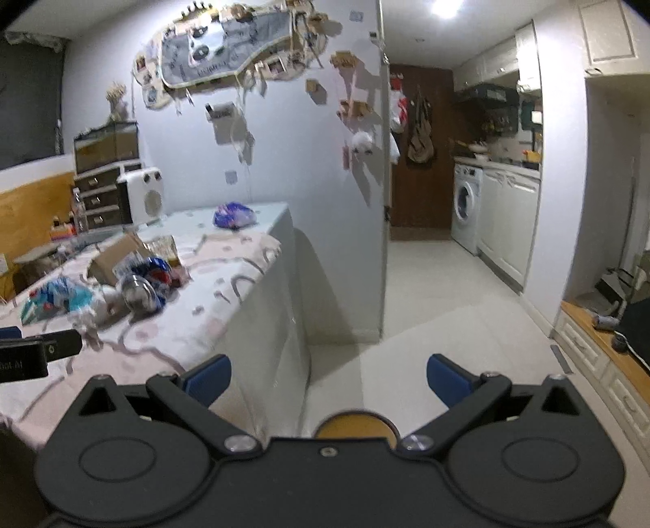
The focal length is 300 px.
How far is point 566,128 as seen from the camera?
109.6 centimetres

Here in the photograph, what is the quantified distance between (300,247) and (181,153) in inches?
28.50

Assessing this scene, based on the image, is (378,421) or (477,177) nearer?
(378,421)

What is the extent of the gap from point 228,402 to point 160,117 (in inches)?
52.36

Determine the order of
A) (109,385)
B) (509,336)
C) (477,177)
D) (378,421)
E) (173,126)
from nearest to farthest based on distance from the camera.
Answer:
(109,385) < (378,421) < (173,126) < (509,336) < (477,177)

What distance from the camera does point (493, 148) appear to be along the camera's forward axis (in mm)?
2756

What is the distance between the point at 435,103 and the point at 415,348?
2.75m

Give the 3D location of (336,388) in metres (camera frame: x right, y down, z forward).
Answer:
(0.022, 0.468, 1.281)

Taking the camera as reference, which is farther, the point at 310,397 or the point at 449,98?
the point at 449,98

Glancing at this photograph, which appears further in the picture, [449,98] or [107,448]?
[449,98]

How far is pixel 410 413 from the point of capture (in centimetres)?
112.3

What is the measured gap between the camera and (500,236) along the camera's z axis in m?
2.13

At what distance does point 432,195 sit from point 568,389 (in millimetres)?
3494

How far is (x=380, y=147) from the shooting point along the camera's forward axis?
1162mm

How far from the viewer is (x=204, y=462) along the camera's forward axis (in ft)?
0.16

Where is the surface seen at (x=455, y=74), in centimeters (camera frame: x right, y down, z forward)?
(137.0, -229.8, 256.3)

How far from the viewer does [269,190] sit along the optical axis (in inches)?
49.46

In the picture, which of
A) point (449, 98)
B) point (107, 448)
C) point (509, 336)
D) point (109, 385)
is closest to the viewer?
point (107, 448)

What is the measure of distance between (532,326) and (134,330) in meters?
1.96

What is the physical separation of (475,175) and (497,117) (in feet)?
2.82

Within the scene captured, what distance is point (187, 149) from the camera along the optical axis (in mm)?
1173

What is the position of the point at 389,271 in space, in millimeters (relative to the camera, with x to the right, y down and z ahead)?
(464, -84, 2402)

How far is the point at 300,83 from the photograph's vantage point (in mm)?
1051
